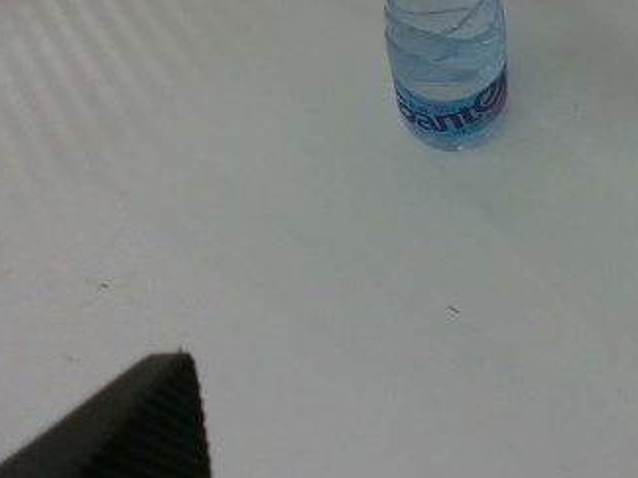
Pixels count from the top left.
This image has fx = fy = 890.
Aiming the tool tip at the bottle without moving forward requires 13 millimetres left and 5 millimetres up.
